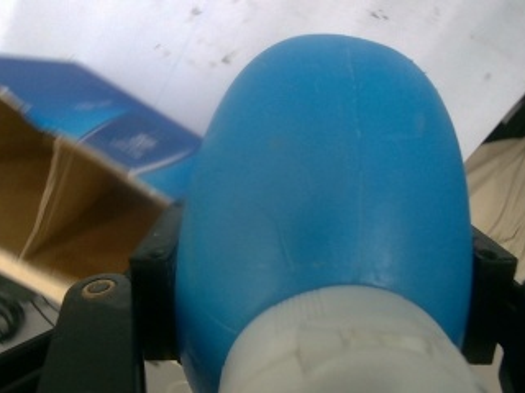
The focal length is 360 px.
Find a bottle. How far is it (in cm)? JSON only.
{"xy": [330, 189], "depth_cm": 6.7}
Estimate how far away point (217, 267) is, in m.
0.068
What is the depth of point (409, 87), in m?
0.080
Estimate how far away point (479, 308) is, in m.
0.077
